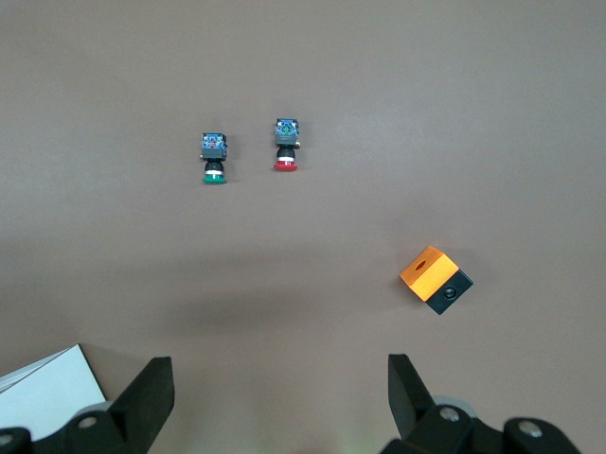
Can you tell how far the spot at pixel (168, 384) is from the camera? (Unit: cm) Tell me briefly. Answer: The camera is separated from the spot at pixel (168, 384) by 16.0 cm.
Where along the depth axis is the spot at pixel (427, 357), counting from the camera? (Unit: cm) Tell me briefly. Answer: In this image, the depth of the spot at pixel (427, 357) is roughly 63.7 cm.
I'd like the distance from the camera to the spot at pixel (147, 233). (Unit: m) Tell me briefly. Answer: The estimated depth of the spot at pixel (147, 233) from the camera is 0.634 m.
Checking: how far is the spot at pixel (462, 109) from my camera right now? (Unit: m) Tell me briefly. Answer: From where the picture was taken, the spot at pixel (462, 109) is about 0.581 m away.
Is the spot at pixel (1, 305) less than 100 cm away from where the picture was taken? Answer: Yep
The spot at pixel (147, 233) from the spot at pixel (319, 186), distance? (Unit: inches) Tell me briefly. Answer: From the spot at pixel (147, 233) to the spot at pixel (319, 186) it is 12.2 in.
